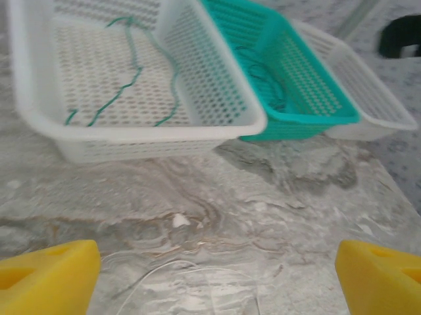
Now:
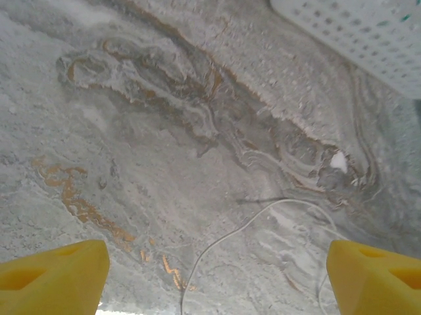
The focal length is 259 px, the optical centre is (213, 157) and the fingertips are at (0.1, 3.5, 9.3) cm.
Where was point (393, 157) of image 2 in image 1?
[220, 192]
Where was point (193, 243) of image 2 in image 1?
out of view
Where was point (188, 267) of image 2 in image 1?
out of view
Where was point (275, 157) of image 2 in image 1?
[127, 249]
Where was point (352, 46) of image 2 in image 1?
[147, 150]
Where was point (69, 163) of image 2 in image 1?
out of view
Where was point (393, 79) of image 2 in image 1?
[189, 149]
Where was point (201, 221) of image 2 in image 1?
out of view
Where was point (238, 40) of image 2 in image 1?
[59, 194]
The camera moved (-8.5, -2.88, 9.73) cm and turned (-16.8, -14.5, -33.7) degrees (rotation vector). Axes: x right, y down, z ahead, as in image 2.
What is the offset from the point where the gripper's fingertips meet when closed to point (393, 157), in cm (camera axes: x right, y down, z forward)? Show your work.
Same point in image 1: (220, 192)
Lens distortion: small
With the camera's turn undone = (220, 192) rotated by (16.8, 14.5, 33.7) degrees = (285, 137)
Disparity in x = 285 - 393 = -108 px
Pixels from centre = 285 - 213 = 72 px
Depth = (focal length * move right - pixels from centre * move ahead) / disparity = (259 * (-8.5) - 72 * 9.73) / (-108) = (-2201.5 - 700.56) / (-108) = -2902.06 / (-108) = 26.9 cm
Right of the camera: about 18.9 cm
Down from the camera: about 0.0 cm
Offset = (right, down, depth) - fingertips = (18.9, 0.0, 26.9) - (0.1, 3.5, 9.3) = (18.8, -3.5, 17.6) cm
Would closing now pinch that exact spot? no
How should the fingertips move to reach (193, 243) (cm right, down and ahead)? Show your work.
Same point in image 1: out of view, so can't triangulate
Depth: about 17.2 cm
Right of the camera = (x - centre x) * depth / focal length = (193 - 213) * 17.2 / 259 = -1.3 cm
Down from the camera = (y - centre y) * depth / focal length = (243 - 157) * 17.2 / 259 = 5.7 cm
Offset = (right, down, depth) - fingertips = (-1.3, 5.7, 17.2) - (0.1, 3.5, 9.3) = (-1.4, 2.2, 7.9) cm
Would closing now pinch that exact spot? no
